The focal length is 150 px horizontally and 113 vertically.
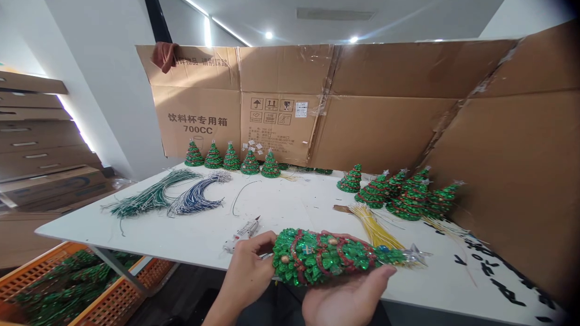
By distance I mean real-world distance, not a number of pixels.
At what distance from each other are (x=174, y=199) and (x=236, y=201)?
216mm

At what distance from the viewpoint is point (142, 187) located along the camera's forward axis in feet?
1.69

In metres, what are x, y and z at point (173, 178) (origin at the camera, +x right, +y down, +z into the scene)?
(-0.495, 0.089, 0.577)

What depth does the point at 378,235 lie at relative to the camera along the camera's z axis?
44.4 cm

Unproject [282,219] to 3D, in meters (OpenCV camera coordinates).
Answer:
(-0.028, 0.241, 0.476)

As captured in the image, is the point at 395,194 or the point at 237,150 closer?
the point at 395,194

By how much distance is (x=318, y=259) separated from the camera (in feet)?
0.70

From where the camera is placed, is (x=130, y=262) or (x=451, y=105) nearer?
(x=451, y=105)

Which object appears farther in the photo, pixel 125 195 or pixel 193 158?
pixel 193 158

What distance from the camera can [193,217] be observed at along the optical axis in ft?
1.38

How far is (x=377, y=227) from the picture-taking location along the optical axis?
46.7cm

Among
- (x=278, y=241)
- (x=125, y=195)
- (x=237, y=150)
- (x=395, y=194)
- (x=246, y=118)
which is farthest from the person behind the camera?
(x=237, y=150)

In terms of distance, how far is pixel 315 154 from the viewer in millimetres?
786

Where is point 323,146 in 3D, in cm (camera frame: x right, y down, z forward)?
(16.0, -11.2, 76.1)

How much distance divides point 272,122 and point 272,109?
7.7 centimetres

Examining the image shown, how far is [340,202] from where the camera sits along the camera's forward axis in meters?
0.61

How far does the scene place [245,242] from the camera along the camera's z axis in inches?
9.45

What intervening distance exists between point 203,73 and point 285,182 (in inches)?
29.49

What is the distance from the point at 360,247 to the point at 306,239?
0.07 metres

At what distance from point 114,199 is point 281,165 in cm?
68.7

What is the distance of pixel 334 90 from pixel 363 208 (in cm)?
60.8

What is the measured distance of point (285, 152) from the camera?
77.5cm

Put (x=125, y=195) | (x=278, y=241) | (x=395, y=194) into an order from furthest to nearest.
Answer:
(x=395, y=194)
(x=125, y=195)
(x=278, y=241)
